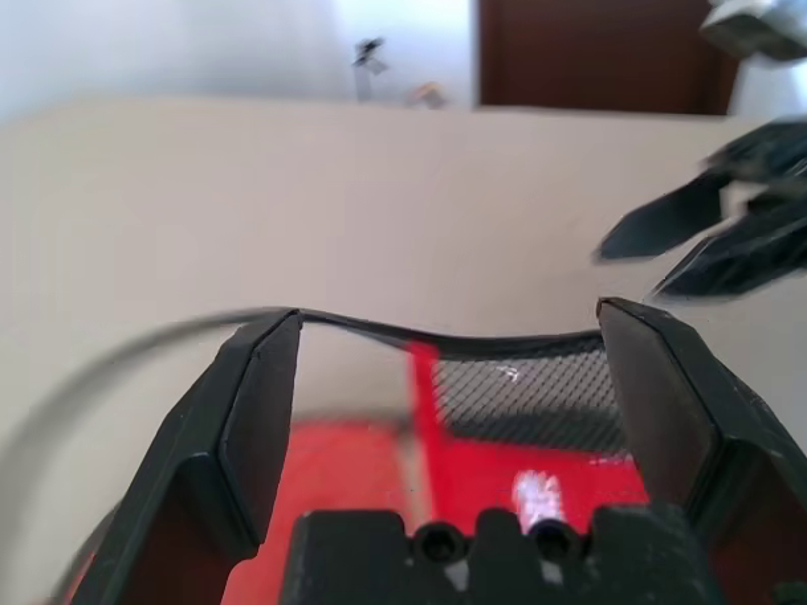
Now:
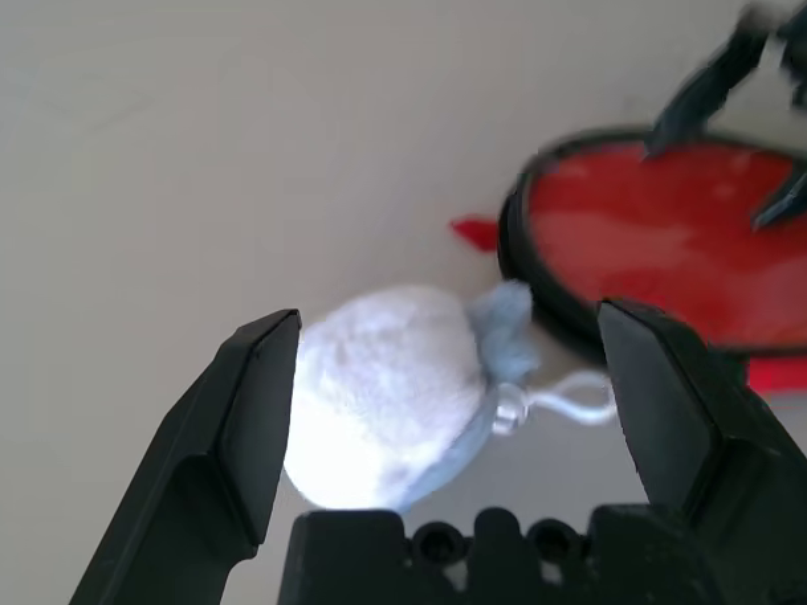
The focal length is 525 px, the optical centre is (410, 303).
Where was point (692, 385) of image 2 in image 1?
on the gripper
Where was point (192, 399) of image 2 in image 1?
on the gripper
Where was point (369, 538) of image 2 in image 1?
on the gripper
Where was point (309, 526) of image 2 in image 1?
on the gripper
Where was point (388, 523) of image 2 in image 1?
on the gripper
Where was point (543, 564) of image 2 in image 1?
on the gripper
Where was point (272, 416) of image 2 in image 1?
on the gripper
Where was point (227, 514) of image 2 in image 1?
on the gripper
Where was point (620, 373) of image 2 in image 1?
on the gripper
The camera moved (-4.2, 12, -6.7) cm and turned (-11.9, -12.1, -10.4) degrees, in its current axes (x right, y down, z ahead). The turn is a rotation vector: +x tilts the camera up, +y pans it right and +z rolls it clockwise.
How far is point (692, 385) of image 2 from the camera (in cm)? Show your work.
In image 1: it moves with the camera, so can't triangulate
Depth ≈ 8.4 cm
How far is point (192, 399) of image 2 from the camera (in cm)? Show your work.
In image 1: it moves with the camera, so can't triangulate
Depth ≈ 8.6 cm
